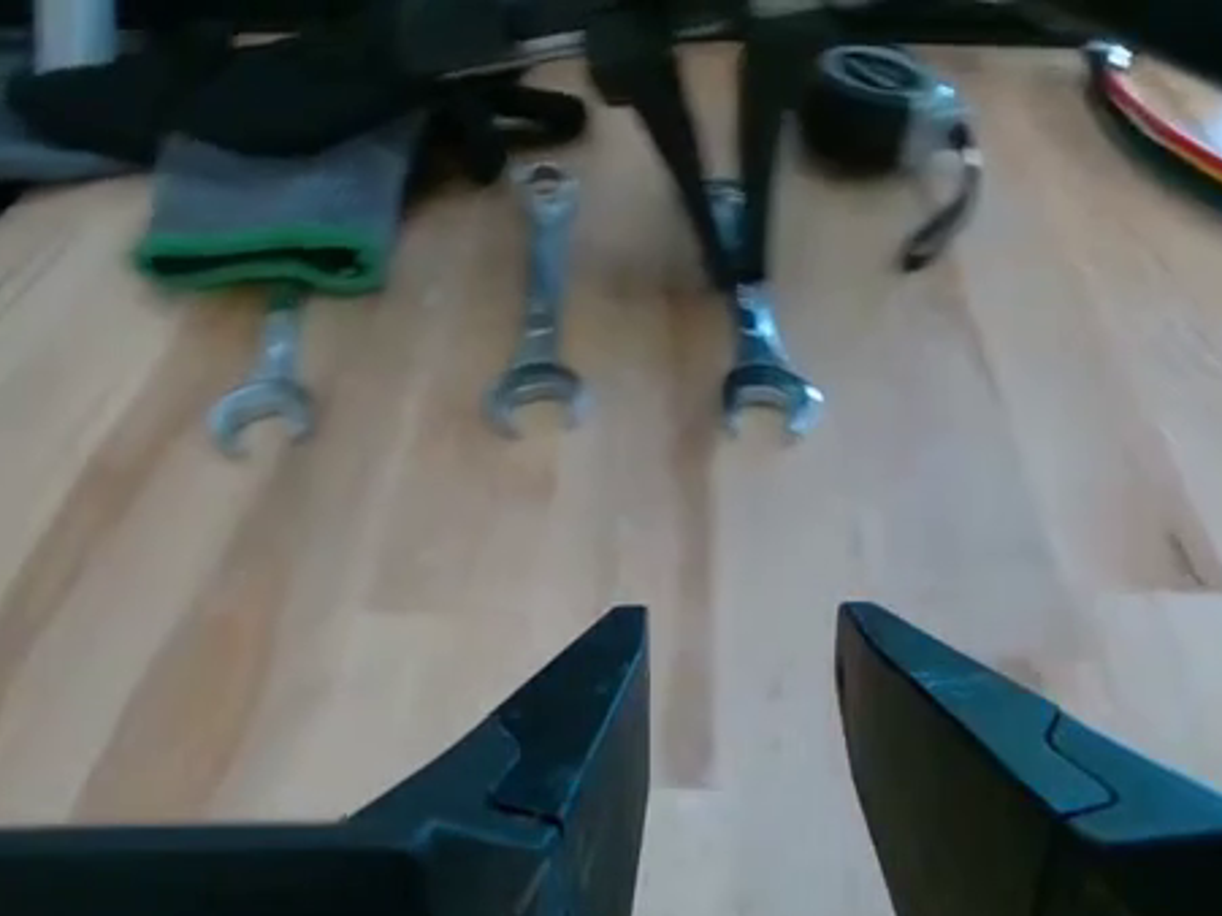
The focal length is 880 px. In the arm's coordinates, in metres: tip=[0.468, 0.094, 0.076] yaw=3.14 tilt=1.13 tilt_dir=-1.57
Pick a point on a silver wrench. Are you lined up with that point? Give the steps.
Silver wrench: pixel (537, 378)
Going straight down, the gripper lands at: (720, 889)
Error right in the image ≈ -0.050 m
Error up in the image ≈ 0.147 m
Image right, in the arm's axes = (cos(yaw), sin(yaw)) = (cos(3.14), sin(3.14)) = (-1.000, 0.002)
Image up, in the arm's axes = (-sin(yaw), cos(yaw)) = (-0.002, -1.000)
Move = error right × image right + error up × image up = -0.050 × (-1.000, 0.002) + 0.147 × (-0.002, -1.000) = (0.050, -0.147) m
Target = tip + move = (0.468, 0.094) + (0.050, -0.147) = (0.518, -0.053) m
Distance to move = √(0.050² + (-0.147)²) = 0.155 m
Lined up (within 0.02 m)? 0.155 ≥ 0.02, so no
